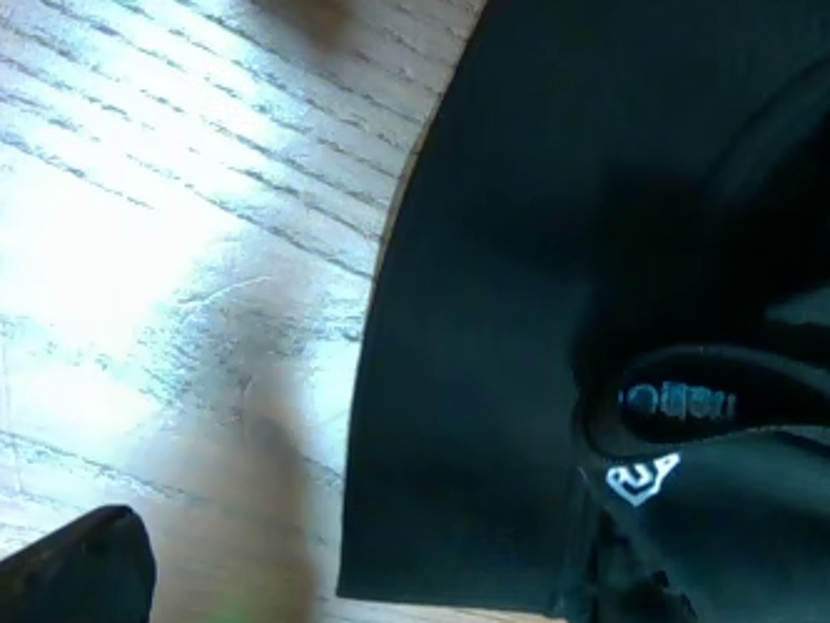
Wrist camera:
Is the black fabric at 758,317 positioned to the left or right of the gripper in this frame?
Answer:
Right.
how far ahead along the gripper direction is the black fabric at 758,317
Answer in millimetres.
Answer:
Approx. 79 mm.
